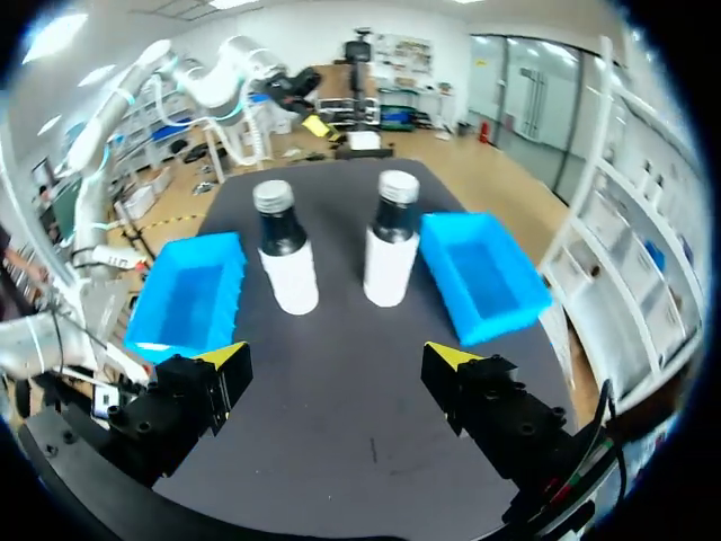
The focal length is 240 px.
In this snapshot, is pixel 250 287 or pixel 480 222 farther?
pixel 480 222

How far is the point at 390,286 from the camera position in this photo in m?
0.333

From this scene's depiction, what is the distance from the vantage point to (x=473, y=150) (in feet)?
9.864

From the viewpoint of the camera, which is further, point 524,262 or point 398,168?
point 398,168

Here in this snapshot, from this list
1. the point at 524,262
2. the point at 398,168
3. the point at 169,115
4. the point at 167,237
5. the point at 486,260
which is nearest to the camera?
the point at 524,262

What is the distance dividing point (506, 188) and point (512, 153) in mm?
1543

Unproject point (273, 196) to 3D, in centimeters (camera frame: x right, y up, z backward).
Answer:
(-7.5, 6.8, -22.6)

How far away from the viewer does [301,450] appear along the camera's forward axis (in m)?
0.219

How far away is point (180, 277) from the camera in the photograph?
1.272 feet

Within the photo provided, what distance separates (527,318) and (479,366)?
326 millimetres

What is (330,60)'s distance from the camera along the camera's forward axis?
2.918 m

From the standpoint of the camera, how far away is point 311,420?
0.246 meters

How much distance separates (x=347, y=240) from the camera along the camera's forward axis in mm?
472

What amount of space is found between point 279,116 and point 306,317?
4112mm

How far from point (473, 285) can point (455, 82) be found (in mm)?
4998

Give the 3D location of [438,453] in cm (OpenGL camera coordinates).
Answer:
(11.3, -23.6, -20.9)

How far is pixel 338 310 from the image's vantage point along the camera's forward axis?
36.1 centimetres

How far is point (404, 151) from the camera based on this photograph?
9.077ft

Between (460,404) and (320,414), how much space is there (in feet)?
0.797

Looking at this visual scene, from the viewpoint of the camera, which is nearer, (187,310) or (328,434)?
(328,434)

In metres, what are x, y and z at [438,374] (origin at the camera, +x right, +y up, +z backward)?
(0.038, -0.046, -0.086)

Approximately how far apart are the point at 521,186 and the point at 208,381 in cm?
333.6

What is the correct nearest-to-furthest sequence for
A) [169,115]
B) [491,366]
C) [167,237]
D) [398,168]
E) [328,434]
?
[491,366] < [328,434] < [398,168] < [167,237] < [169,115]
